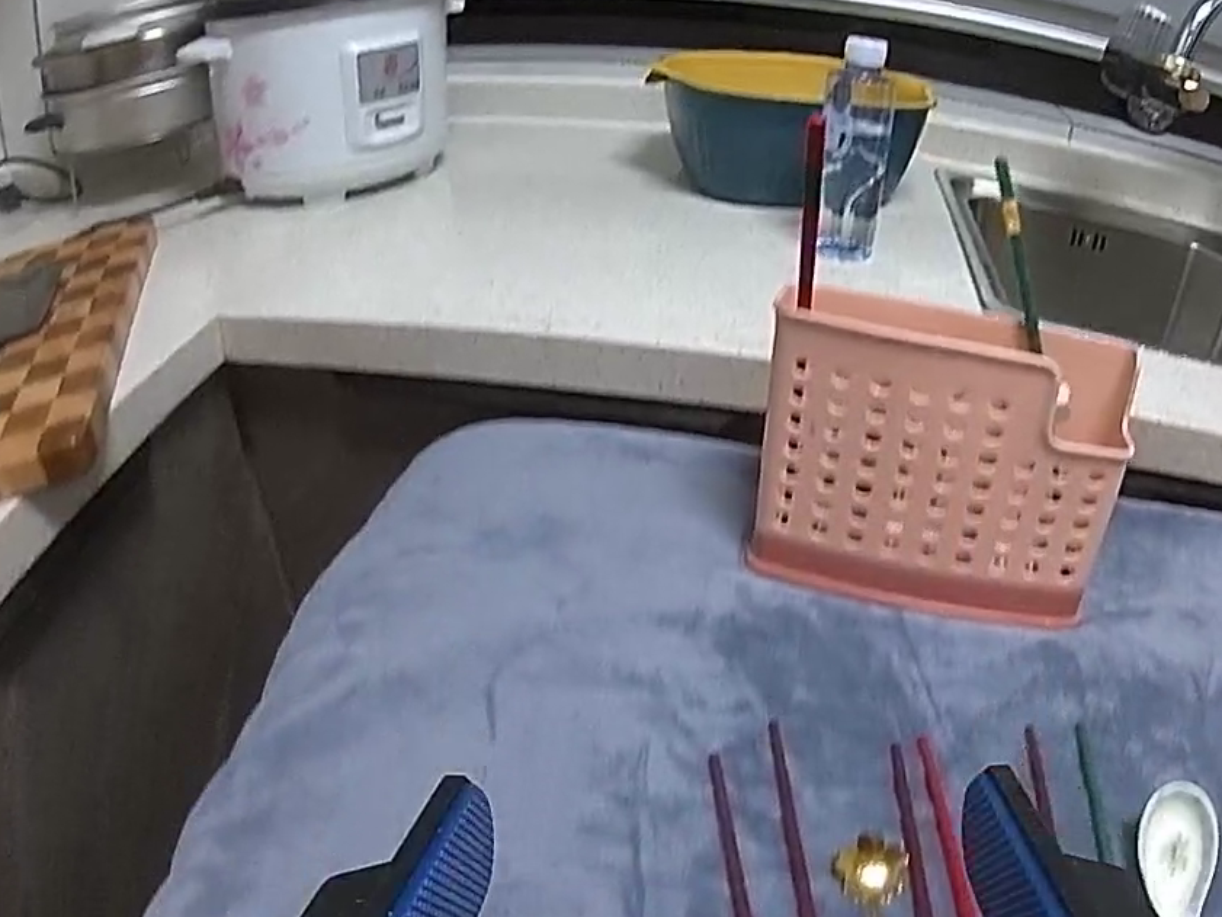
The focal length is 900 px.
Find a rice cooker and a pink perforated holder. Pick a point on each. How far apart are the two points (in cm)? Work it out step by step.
Rice cooker: at (326, 85), depth ≈ 66.3 cm
Pink perforated holder: at (939, 462), depth ≈ 42.5 cm
Gap in the image plane ≈ 58.8 cm
Depth gap = 66.3 - 42.5 = 23.8 cm
Distance = √(gap in the image plane² + depth gap²) = √(58.8² + 23.8²) = 63.4 cm
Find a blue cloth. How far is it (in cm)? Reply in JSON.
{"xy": [573, 651], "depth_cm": 42.0}
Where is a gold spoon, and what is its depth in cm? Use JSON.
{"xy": [872, 871], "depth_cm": 32.5}
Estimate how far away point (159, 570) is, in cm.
55.8
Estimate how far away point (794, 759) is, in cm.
38.0
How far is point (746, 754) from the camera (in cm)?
38.0
